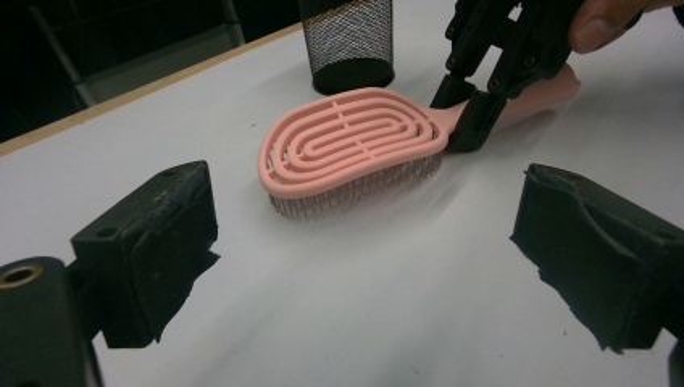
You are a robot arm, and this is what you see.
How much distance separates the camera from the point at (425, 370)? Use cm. about 13.3cm
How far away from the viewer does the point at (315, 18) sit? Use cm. about 29.2cm
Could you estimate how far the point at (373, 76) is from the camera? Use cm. about 31.9cm
